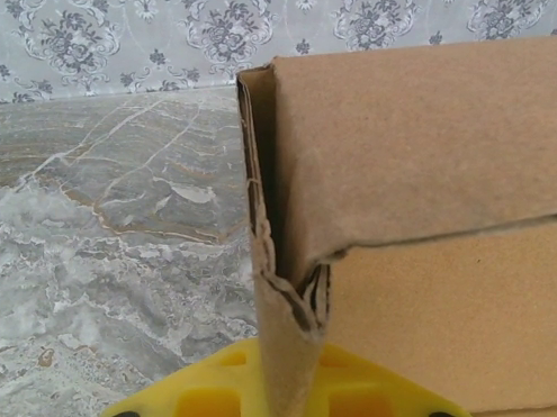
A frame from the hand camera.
- how far is it the point at (124, 38) to the cardboard at (288, 370)
- about 324 mm
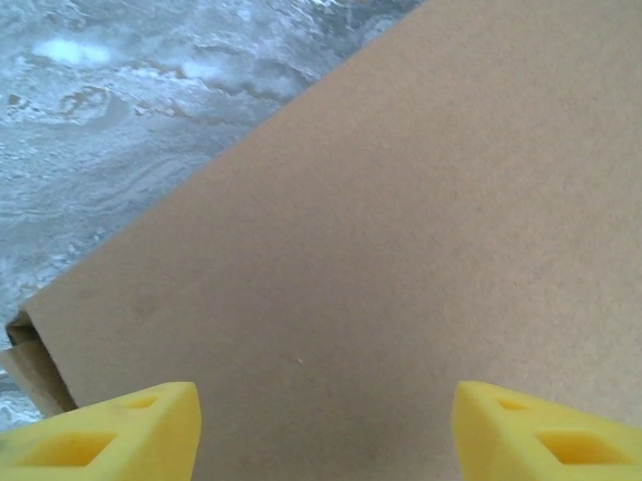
- how far is it the point at (9, 107) to the point at (144, 467)
- about 192 mm
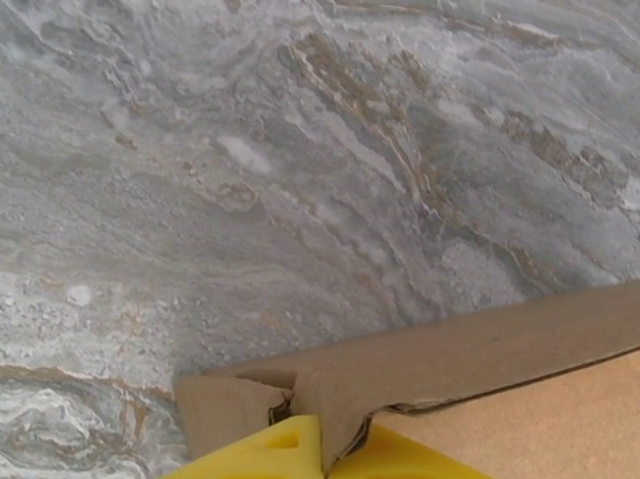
- how far is it the point at (359, 252) to the point at (131, 315)
- about 130 mm
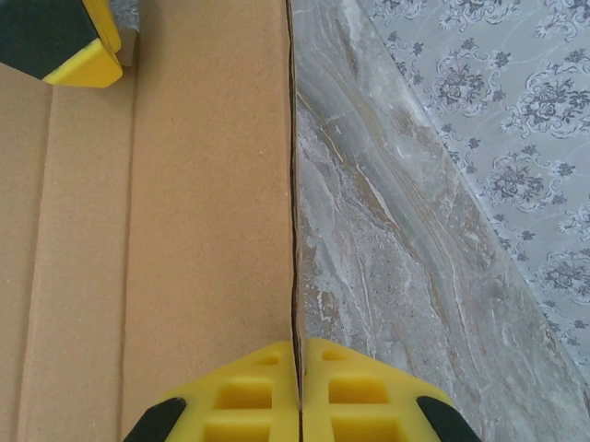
- how far is it the point at (305, 359) to the paper box at (203, 185)
- about 114 mm
